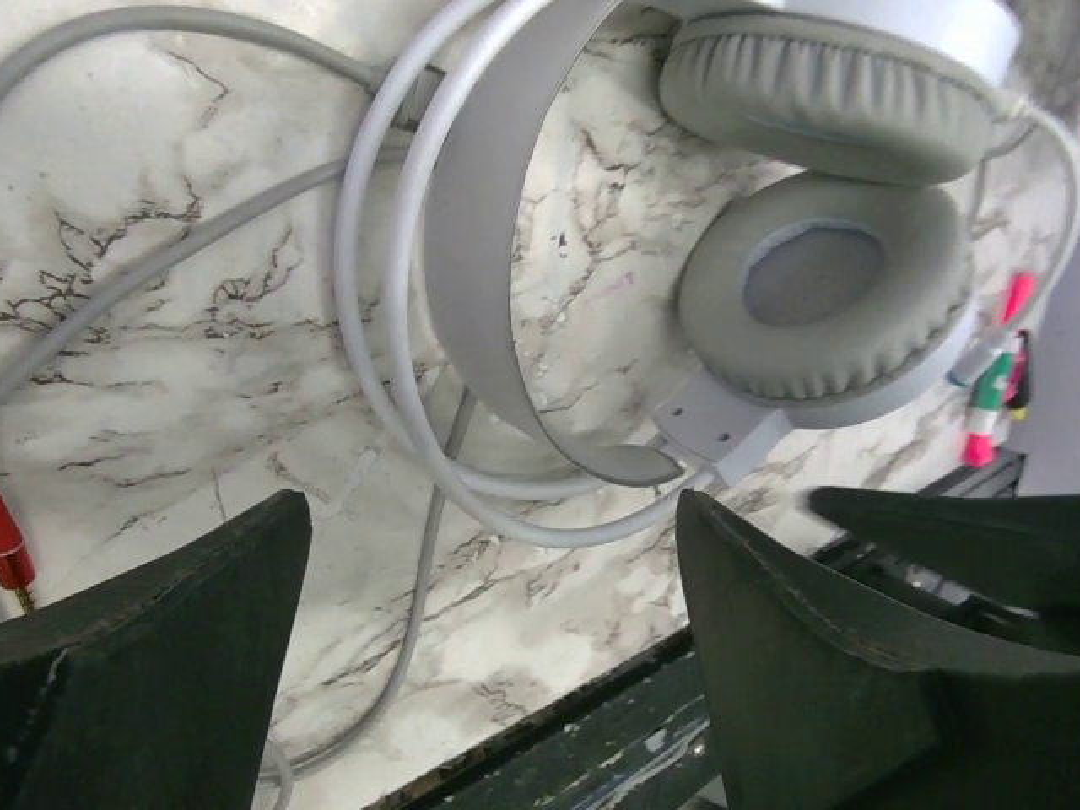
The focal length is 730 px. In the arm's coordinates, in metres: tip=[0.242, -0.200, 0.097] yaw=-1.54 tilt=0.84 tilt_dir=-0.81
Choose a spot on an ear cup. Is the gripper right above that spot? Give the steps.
Ear cup: at (820, 93)
Going straight down, the gripper lands at: (307, 400)
Gap right in the image ≈ 0.114 m
Gap up in the image ≈ 0.082 m
Image right, in the arm's axes = (cos(yaw), sin(yaw)) = (cos(-1.54), sin(-1.54)) = (0.031, -1.000)
Image up, in the arm's axes = (-sin(yaw), cos(yaw)) = (1.000, 0.031)
Move = gap right · image right + gap up · image up = 0.114 · (0.031, -1.000) + 0.082 · (1.000, 0.031) = (0.086, -0.111) m
Target = tip + move = (0.242, -0.200) + (0.086, -0.111) = (0.328, -0.311) m
Distance to move = √(0.086² + (-0.111)²) = 0.140 m
Lined up (within 0.02 m)? 0.140 ≥ 0.02, so no
